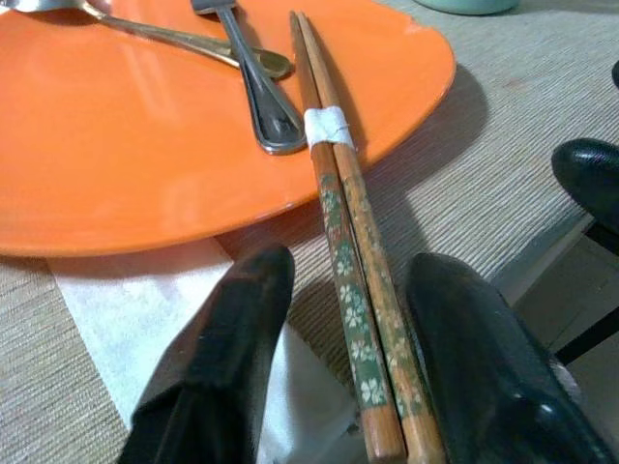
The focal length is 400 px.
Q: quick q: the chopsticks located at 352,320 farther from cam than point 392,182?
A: no
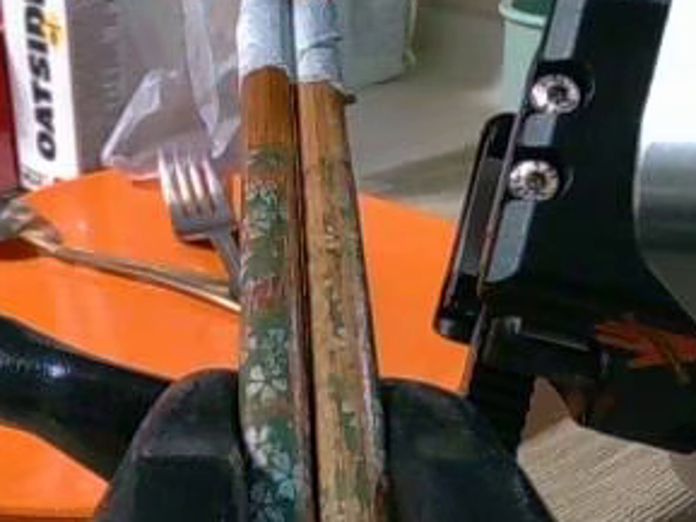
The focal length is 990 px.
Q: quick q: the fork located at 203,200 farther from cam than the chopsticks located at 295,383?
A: yes
